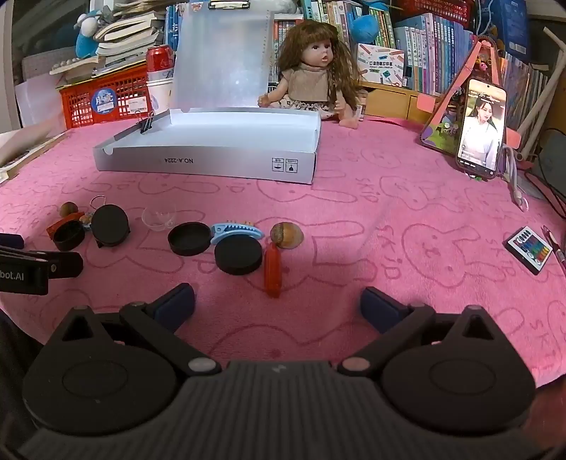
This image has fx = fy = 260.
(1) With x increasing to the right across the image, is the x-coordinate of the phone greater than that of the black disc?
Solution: yes
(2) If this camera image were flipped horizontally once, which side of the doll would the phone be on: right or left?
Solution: left
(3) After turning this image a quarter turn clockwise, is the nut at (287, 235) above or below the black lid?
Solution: below
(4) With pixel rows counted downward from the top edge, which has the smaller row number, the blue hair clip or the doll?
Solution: the doll
